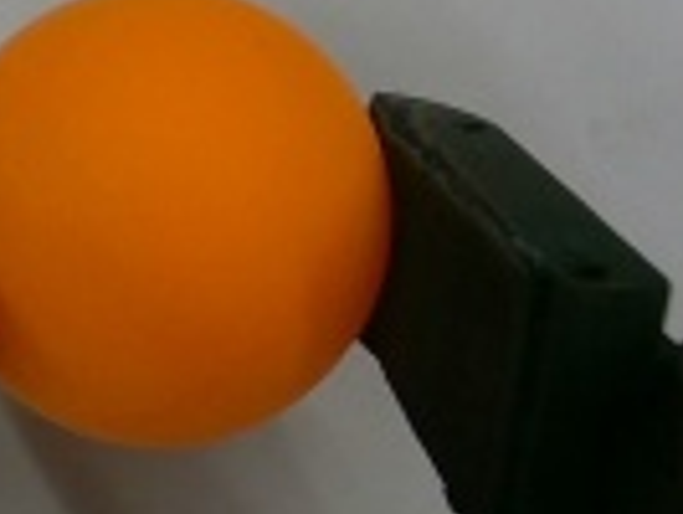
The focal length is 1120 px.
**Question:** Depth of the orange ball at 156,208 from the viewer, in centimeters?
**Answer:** 7.2 cm.

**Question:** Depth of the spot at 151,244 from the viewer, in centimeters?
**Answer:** 7.2 cm.

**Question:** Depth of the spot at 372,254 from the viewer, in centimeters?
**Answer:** 8.2 cm.

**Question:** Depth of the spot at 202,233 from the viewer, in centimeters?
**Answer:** 7.2 cm.

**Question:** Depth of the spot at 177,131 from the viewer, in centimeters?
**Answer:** 7.3 cm.

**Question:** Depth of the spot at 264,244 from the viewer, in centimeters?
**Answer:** 7.4 cm.

